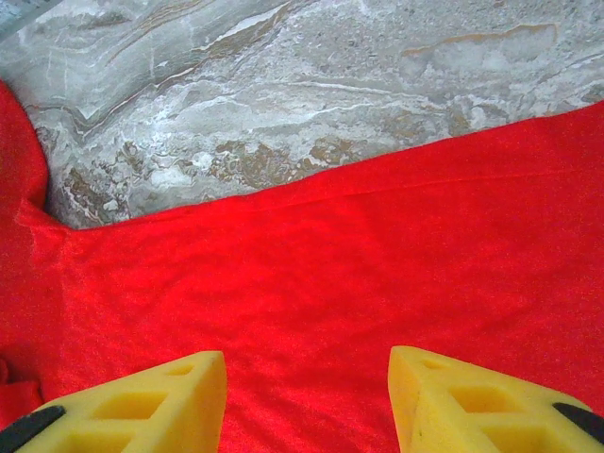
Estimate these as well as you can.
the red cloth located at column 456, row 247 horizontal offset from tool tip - Right: 7.1 cm
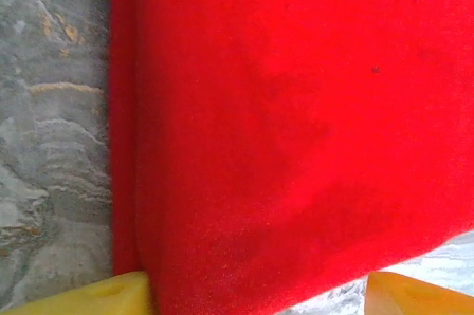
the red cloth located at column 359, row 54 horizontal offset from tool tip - Right: 2.9 cm
